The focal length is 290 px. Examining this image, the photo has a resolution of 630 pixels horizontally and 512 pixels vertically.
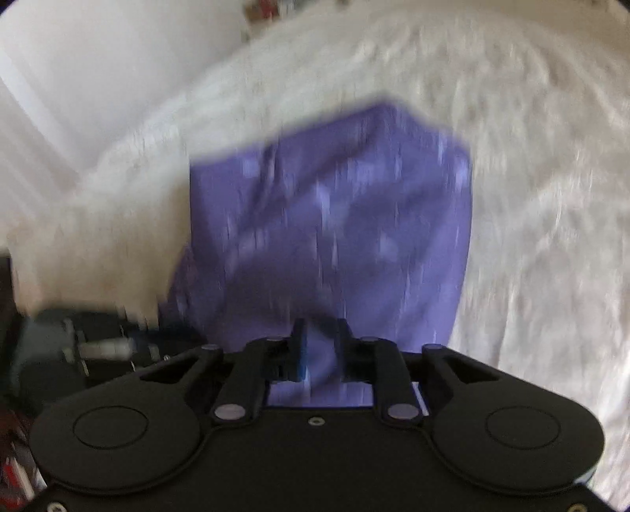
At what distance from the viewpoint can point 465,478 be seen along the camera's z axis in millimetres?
36

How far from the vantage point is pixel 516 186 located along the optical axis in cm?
22.6

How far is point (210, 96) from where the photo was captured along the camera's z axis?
483 millimetres

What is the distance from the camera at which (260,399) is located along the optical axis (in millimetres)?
65

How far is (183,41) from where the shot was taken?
101.0 cm

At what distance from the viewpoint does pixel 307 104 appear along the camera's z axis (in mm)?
368

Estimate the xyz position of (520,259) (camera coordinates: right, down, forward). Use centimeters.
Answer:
(16.0, -0.6, 19.3)

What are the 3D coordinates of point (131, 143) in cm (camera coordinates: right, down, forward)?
(-38.5, -25.2, 46.6)

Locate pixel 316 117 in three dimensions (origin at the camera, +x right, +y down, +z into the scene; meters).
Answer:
(-0.005, -0.194, 0.343)

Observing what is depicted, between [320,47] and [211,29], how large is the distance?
1.155 meters

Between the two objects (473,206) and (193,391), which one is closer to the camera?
(193,391)

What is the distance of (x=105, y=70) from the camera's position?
74.9cm

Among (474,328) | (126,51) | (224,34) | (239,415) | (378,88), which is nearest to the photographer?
(239,415)

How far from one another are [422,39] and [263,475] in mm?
683

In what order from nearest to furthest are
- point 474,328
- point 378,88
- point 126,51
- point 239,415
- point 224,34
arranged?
point 239,415, point 474,328, point 378,88, point 126,51, point 224,34

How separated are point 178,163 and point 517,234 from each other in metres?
0.432

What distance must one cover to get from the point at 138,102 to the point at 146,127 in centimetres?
79.6

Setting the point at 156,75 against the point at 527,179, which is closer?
the point at 527,179

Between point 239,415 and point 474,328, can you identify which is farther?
point 474,328

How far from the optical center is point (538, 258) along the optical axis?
0.616ft

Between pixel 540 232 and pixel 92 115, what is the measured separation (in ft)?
4.583

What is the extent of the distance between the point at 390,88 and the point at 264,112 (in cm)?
18.9

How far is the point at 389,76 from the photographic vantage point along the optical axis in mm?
374
